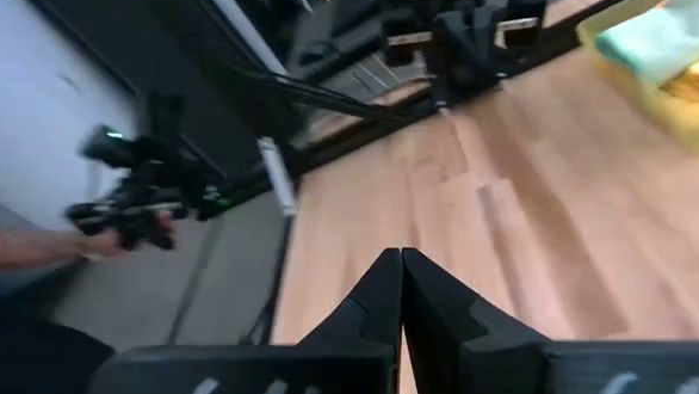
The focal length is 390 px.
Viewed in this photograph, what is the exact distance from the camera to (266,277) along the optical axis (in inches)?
24.45

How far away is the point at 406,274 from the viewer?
0.087 metres

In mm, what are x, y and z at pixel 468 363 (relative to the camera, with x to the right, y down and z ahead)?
(17, 24, 54)

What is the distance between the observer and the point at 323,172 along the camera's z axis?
0.754 metres

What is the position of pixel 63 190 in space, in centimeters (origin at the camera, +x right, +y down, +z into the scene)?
(-197.3, -4.5, 274.7)

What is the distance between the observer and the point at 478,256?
1.437ft

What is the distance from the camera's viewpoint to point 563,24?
63.2cm

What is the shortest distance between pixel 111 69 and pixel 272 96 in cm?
261.1

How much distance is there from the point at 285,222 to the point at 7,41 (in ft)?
9.337

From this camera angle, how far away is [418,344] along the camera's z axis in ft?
0.275

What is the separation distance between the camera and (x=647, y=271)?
331mm

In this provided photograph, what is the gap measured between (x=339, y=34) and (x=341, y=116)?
0.363 meters

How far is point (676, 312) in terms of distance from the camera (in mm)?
299

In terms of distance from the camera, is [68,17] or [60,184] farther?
[60,184]

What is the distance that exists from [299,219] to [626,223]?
0.482 meters

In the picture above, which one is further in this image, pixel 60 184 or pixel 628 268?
pixel 60 184

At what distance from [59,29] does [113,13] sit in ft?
1.526

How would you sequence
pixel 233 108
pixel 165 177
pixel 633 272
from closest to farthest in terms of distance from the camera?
1. pixel 633 272
2. pixel 233 108
3. pixel 165 177

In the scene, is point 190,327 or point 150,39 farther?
point 150,39

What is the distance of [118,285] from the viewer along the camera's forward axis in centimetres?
255.3

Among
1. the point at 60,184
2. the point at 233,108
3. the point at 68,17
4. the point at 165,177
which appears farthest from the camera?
the point at 60,184

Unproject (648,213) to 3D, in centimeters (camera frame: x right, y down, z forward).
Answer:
(29.5, 1.6, 36.4)

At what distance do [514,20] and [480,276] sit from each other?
29.7cm
